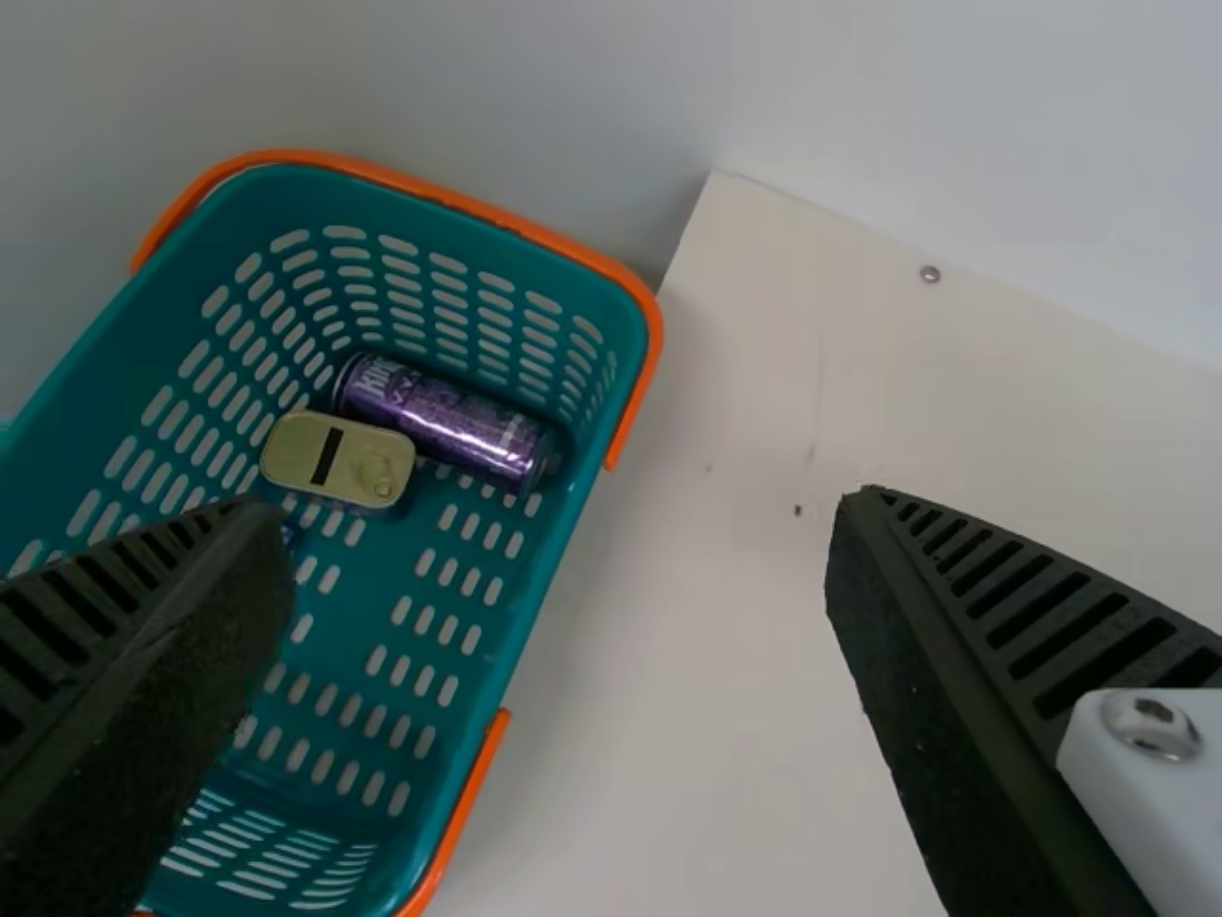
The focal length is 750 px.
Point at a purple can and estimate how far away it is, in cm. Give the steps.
Pixel: (461, 428)
Edges: (338, 376), (545, 465)
Apparent size = sqrt((545 - 338)^2 + (465 - 376)^2) = 225 px
Real size: about 15.9 cm
Distance = focal length * real size / apparent size = 750 * 15.9 / 225 = 53.0 cm
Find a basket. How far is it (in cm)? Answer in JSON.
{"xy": [294, 262], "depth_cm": 47.6}
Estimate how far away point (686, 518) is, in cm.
42.8
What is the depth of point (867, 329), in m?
0.494
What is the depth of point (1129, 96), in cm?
38.5
